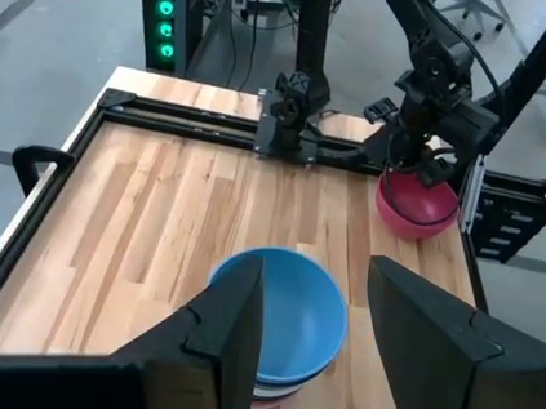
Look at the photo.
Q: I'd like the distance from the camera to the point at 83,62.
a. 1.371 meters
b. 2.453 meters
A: b
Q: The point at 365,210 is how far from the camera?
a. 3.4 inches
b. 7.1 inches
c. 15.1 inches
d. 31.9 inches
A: d
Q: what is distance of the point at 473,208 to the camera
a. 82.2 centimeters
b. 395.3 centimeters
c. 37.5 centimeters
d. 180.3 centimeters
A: a
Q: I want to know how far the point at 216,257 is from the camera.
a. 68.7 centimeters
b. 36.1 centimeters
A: a
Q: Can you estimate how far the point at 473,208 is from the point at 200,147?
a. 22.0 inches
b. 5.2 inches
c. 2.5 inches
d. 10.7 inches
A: a
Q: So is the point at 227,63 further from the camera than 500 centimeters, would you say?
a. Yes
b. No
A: b
